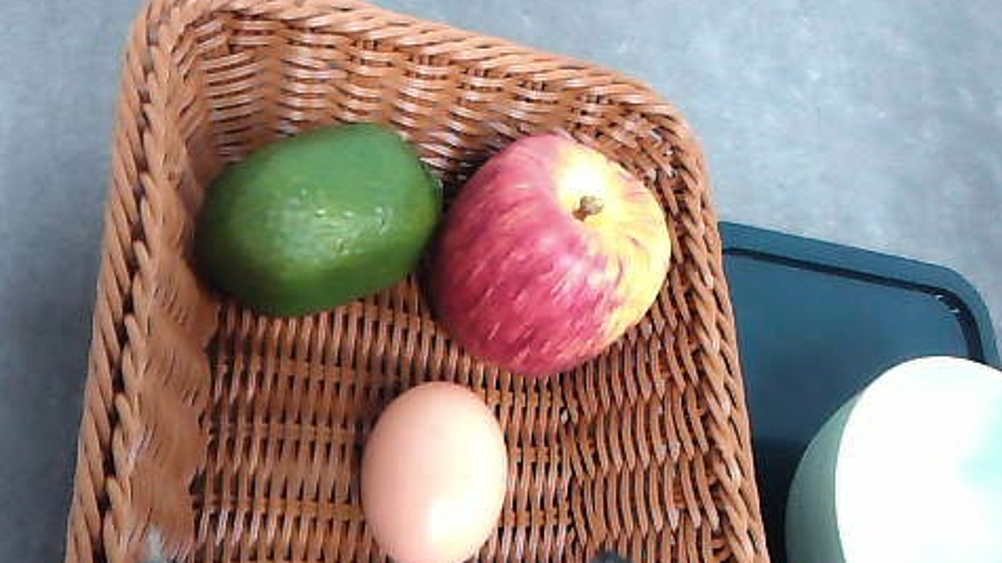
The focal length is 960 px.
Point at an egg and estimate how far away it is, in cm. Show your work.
Position in the image: (433, 471)
Opposite edges: (361, 477), (505, 477)
Span in the image = 505 - 361 = 144 px
Physical span ≈ 4.3 cm
Distance = focal length × physical span / span in the image = 960 × 4.3 / 144 = 28.7 cm
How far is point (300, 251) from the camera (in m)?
0.28
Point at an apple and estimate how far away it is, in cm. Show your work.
Position in the image: (555, 239)
Opposite edges: (482, 357), (612, 162)
Span in the image = √((612 - 482)² + (357 - 162)²) = 234 px
Physical span ≈ 7.5 cm
Distance = focal length × physical span / span in the image = 960 × 7.5 / 234 = 30.8 cm
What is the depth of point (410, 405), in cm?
28.9
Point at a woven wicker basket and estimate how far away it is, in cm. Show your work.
Position in the image: (226, 414)
Opposite edges: (93, 333), (744, 412)
Span in the image = √((744 - 93)² + (412 - 333)²) = 656 px
Physical span ≈ 19.9 cm
Distance = focal length × physical span / span in the image = 960 × 19.9 / 656 = 29.1 cm
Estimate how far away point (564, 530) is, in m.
0.33
